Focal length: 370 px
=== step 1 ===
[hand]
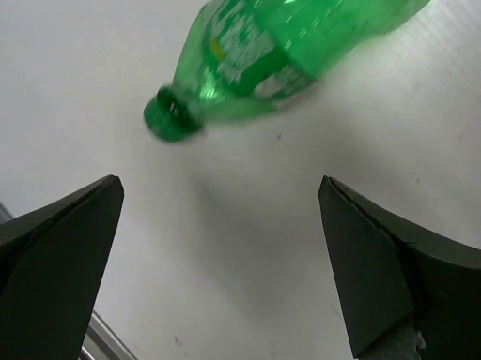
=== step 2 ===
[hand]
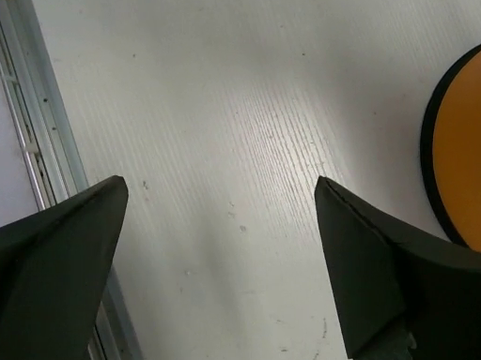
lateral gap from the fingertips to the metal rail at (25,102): 168 mm left
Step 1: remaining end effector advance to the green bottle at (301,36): 49 mm
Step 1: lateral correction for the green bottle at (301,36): 33 mm right
